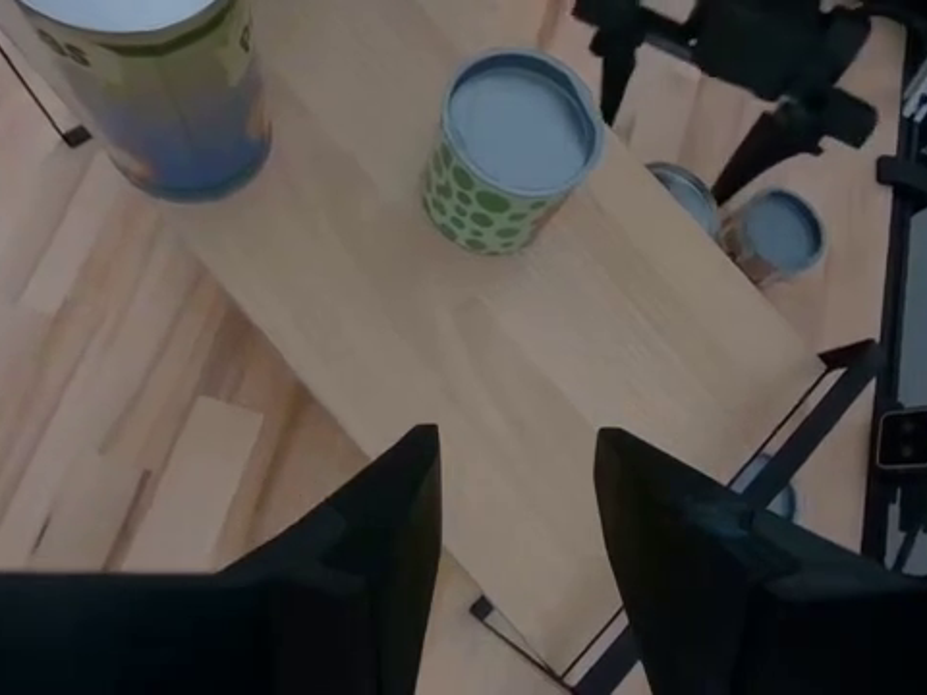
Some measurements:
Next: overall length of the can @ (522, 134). Around 8.3 cm
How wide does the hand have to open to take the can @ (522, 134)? Around 5.8 cm
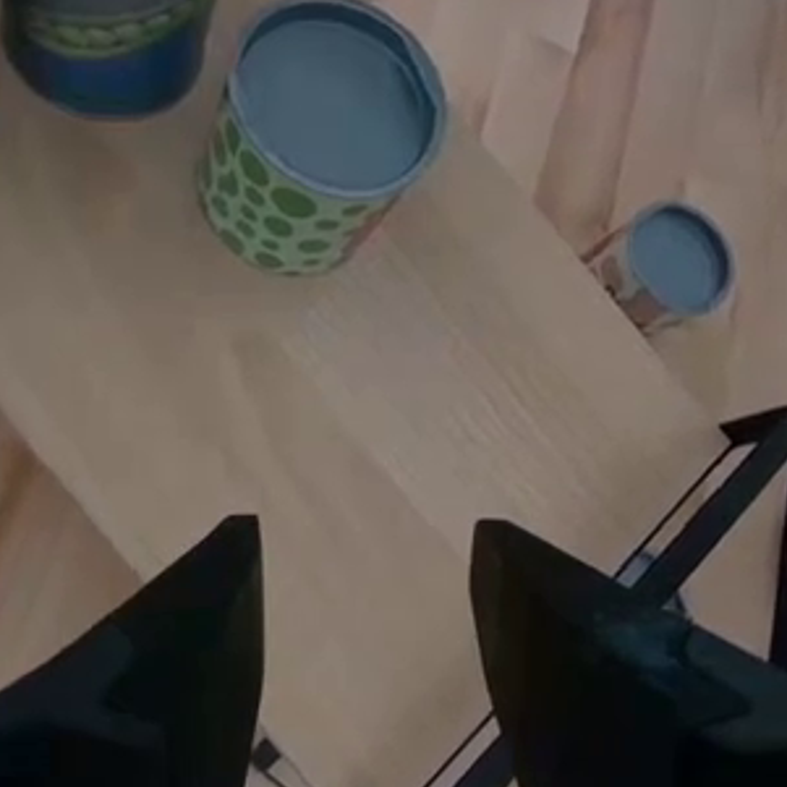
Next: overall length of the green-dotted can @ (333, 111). Around 8.4 cm
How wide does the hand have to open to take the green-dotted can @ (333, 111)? Around 5.7 cm
